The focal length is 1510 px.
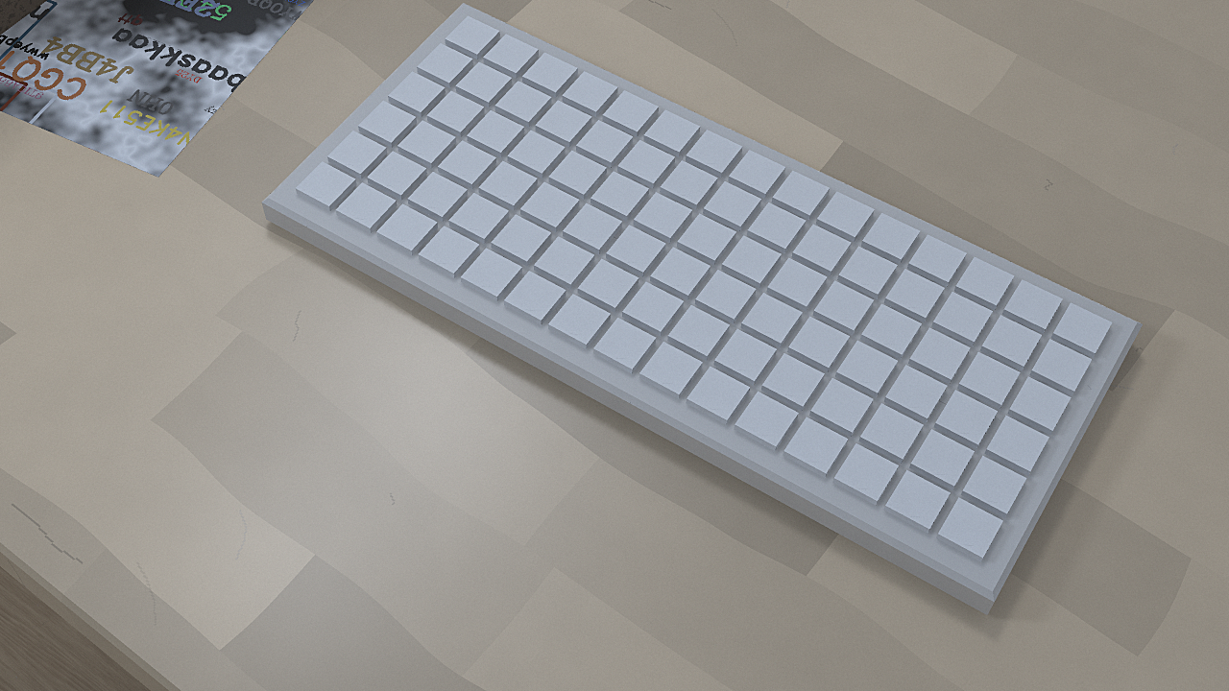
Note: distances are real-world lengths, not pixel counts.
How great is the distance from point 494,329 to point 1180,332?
0.25 m

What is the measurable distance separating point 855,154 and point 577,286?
0.447 feet

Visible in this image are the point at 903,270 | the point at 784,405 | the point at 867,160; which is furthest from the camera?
the point at 867,160

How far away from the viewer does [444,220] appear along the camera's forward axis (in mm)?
564

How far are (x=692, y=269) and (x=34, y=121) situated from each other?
0.27m

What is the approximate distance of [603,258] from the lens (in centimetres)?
55.5

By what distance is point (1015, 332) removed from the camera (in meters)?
0.54

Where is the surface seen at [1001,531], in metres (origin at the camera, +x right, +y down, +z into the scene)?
(0.127, 0.061, 0.495)

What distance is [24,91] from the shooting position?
615 mm

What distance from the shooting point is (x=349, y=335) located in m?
0.55

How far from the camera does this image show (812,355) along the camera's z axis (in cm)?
52.9

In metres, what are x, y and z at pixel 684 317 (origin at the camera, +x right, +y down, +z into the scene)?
(0.025, -0.010, 0.537)

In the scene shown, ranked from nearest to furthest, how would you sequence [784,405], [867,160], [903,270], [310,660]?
[310,660] → [784,405] → [903,270] → [867,160]

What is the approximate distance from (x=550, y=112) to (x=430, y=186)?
0.193 feet

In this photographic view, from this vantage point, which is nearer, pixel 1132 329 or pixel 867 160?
pixel 1132 329

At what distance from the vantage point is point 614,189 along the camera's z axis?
0.57 m

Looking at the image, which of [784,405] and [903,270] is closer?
[784,405]

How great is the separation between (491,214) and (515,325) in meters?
0.05

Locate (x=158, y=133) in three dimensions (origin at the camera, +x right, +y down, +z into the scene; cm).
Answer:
(-18.2, -8.4, 60.4)

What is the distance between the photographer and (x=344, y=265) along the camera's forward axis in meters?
0.57

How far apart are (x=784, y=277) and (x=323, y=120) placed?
0.20 metres

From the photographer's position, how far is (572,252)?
55.3 centimetres
